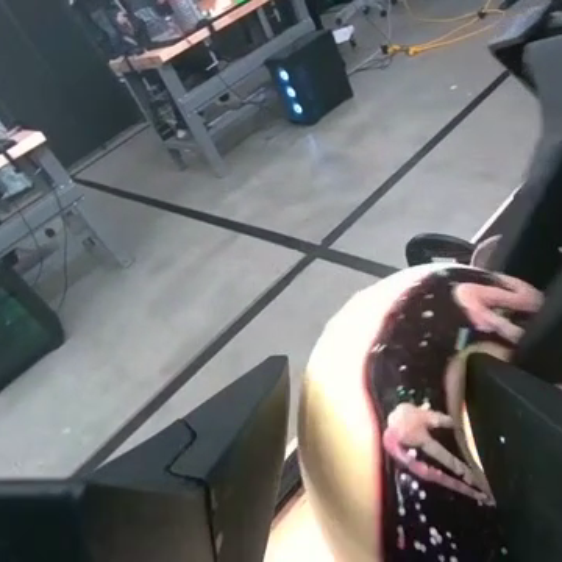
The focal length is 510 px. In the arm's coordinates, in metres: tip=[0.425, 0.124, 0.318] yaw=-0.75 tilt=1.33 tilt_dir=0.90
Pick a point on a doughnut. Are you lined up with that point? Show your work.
Doughnut: at (389, 392)
Spot straight below the gripper: (384, 374)
Gap right in the picture ≈ 0.003 m
Gap up in the picture ≈ -0.016 m
Picture right, in the arm's axes = (cos(yaw), sin(yaw)) = (cos(-0.75), sin(-0.75)) = (0.732, -0.682)
Picture up, in the arm's axes = (-sin(yaw), cos(yaw)) = (0.682, 0.732)
Move = gap right × picture right + gap up × picture up = 0.003 × (0.732, -0.682) + (-0.016) × (0.682, 0.732) = (-0.009, -0.014) m
Goal = tip + move = (0.425, 0.124) + (-0.009, -0.014) = (0.416, 0.110) m
Distance to move = √((-0.009)² + (-0.014)²) = 0.017 m
Lined up (within 0.02 m)? 0.017 < 0.02, so yes
